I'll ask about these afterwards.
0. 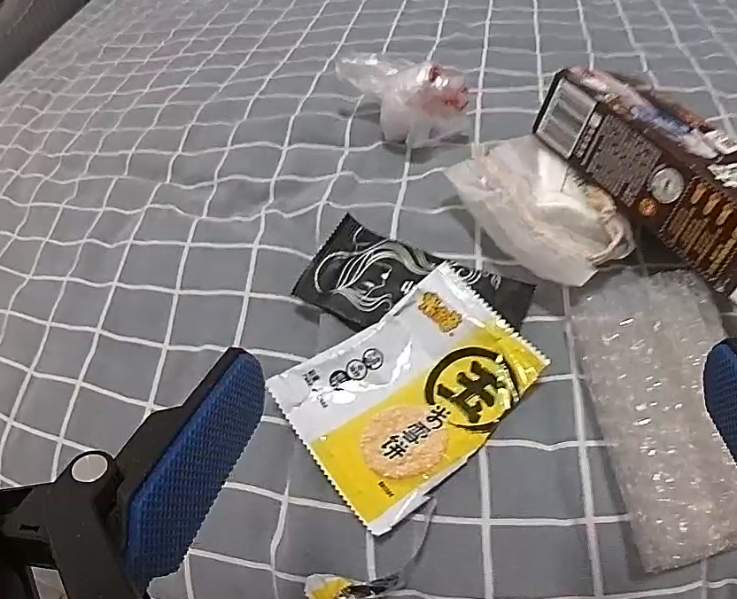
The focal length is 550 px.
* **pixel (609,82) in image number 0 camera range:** 28 centimetres
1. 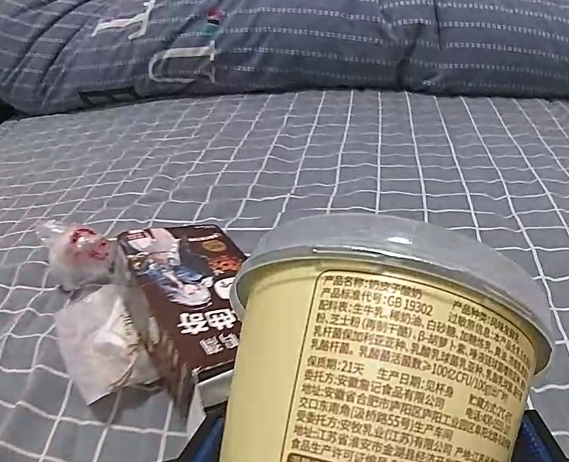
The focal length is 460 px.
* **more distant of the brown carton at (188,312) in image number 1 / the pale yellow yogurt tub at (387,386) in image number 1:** the brown carton
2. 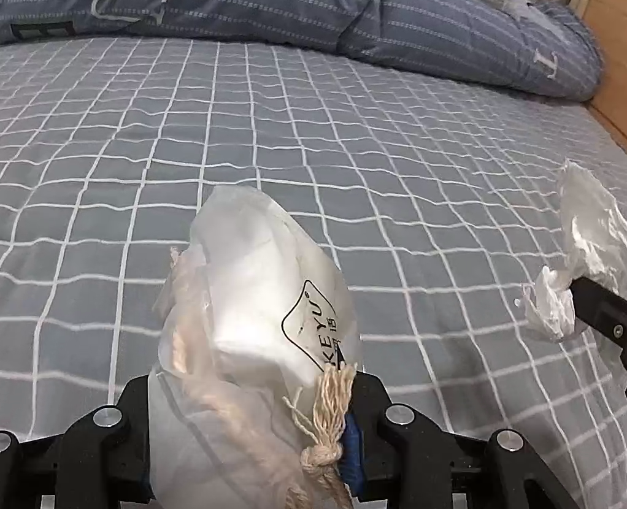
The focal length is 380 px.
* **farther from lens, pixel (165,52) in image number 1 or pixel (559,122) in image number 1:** pixel (165,52) in image number 1
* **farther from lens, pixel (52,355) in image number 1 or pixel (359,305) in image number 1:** pixel (52,355) in image number 1
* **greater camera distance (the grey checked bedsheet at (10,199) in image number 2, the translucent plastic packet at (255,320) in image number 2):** the grey checked bedsheet
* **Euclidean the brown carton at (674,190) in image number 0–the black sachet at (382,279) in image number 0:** 16 centimetres
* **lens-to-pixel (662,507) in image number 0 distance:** 20 centimetres
